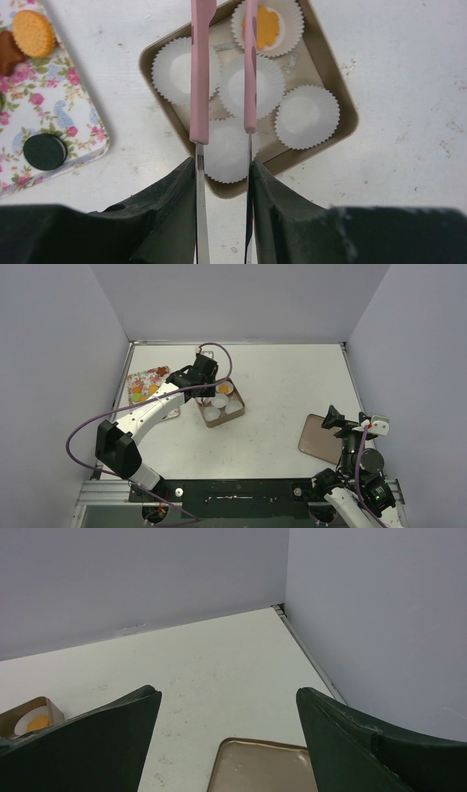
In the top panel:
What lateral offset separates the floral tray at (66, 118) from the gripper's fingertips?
left 0.202 m
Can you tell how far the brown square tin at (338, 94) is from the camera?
about 0.277 m
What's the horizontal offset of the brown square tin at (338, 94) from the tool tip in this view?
right 0.128 m
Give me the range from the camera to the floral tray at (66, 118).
about 0.293 m
